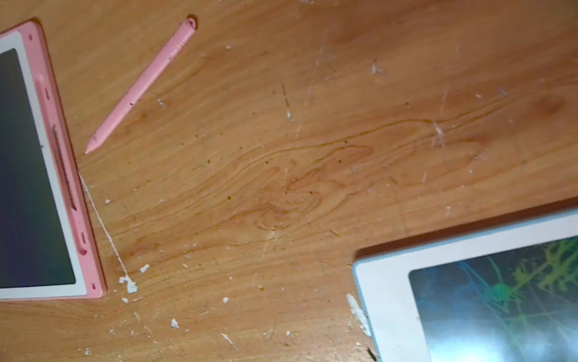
The point at (269, 348) and the point at (386, 253): which is further from the camera? Tell me briefly. It's the point at (269, 348).
what depth is the point at (138, 105) at
In inches, please. Tell me briefly. It's roughly 9.3 inches from the lens.
What is the distance between the camera and the point at (21, 225)? In inches, please. Tell me briefly. I'd say 11.7 inches.
Please estimate how far the point at (138, 105) lies from the point at (350, 267). In inches, please. Tell me briefly. Close to 6.6 inches.
I'm wondering how far the point at (269, 348) is from the point at (18, 359). In inches, please. Tell me briefly. Around 10.7 inches, point to point.
Measure the point at (207, 168) to the point at (386, 253), straight line. In inches, please. Tell me briefly. I get 4.7 inches.
Looking at this photo, what's the depth of the point at (207, 168)? In inches, please. Tell me briefly. Its depth is about 8.7 inches.
